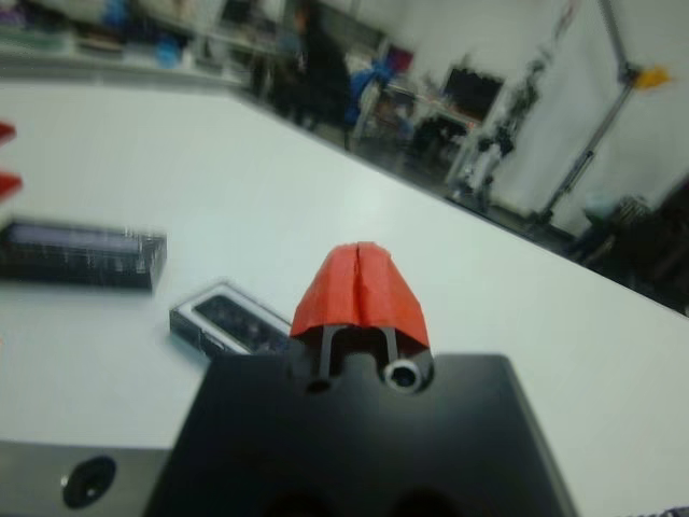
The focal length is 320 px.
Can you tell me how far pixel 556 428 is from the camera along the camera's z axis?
257mm

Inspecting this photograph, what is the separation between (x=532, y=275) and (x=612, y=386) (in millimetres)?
200

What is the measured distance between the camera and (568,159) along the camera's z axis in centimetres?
298.4

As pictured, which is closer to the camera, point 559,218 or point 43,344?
point 43,344

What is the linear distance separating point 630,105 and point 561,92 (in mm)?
562

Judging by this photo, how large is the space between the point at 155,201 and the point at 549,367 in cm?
45.0

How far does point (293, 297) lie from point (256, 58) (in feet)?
11.459

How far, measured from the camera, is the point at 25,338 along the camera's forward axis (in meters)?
0.194

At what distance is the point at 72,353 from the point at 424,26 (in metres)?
4.330

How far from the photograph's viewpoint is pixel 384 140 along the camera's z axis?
3.928 metres

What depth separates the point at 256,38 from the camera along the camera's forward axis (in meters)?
2.788

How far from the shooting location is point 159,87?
0.936 m

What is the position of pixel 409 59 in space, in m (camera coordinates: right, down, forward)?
(0.615, -2.472, 3.611)

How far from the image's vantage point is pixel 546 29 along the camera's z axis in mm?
2872

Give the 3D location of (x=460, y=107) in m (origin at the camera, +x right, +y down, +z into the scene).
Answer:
(1.117, -1.826, 3.408)

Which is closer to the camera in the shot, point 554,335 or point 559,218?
point 554,335

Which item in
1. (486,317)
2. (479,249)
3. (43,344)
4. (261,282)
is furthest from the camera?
(479,249)

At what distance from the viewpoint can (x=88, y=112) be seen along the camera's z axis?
1.648 ft

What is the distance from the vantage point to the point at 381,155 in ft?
11.513

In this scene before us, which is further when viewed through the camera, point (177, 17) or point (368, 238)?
point (177, 17)

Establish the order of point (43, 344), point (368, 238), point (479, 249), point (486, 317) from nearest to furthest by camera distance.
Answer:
point (43, 344), point (486, 317), point (368, 238), point (479, 249)

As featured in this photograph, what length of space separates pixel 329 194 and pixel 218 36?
257.2cm

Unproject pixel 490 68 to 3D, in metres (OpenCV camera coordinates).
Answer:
(1.371, -2.134, 3.236)
